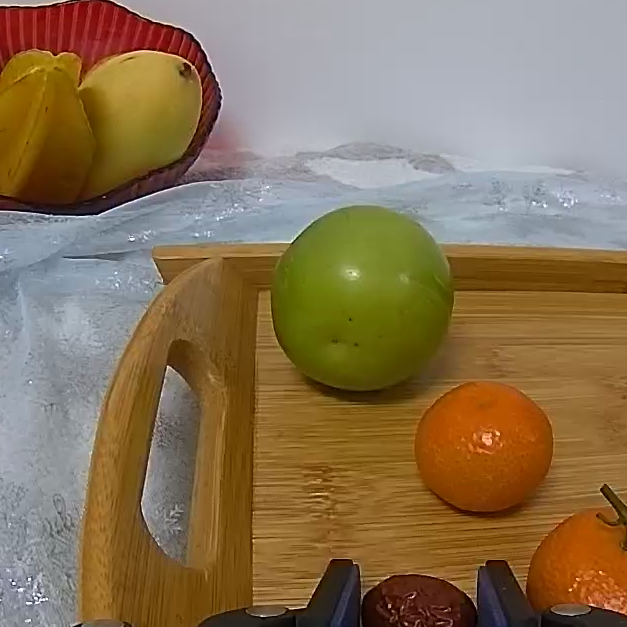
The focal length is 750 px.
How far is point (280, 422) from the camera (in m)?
0.23
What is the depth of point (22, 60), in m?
0.32
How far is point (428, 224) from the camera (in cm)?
40.9
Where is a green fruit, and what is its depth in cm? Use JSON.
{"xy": [364, 291], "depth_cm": 21.7}
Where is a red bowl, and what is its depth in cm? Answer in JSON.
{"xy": [97, 30], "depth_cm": 45.6}
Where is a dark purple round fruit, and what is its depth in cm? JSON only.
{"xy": [414, 616], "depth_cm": 15.7}
